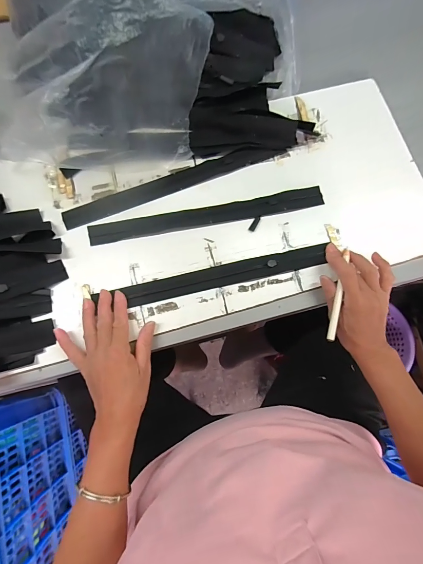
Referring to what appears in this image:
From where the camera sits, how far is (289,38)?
47.6 cm

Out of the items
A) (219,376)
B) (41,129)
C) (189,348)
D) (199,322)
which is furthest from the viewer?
(219,376)

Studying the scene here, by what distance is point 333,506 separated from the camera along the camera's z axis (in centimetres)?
23.1

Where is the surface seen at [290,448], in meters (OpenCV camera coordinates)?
(0.081, 0.169, 0.312)

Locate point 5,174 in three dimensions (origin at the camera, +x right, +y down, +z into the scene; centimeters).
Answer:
(-30.7, -15.9, 45.8)

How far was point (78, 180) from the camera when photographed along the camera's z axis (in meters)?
0.46

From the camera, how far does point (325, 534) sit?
211 millimetres

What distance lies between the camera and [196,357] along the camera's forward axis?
0.87 m

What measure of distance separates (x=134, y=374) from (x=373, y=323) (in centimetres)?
31.4

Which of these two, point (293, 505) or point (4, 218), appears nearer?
point (293, 505)

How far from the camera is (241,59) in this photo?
0.48 m

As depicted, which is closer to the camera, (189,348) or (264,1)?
(264,1)

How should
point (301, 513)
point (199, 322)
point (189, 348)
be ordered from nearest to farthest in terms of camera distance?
point (301, 513), point (199, 322), point (189, 348)

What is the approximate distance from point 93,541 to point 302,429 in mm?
255

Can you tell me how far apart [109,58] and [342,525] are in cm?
45.3

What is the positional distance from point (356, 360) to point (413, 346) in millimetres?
615

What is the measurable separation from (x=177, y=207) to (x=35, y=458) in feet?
2.06

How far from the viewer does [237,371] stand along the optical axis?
1.12 m

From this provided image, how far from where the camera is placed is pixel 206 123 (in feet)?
1.57

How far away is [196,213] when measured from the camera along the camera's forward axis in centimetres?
45.8

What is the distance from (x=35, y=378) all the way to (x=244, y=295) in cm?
30.3

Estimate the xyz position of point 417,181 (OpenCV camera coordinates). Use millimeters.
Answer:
(326, -160, 487)

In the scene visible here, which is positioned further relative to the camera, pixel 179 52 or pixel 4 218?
pixel 4 218
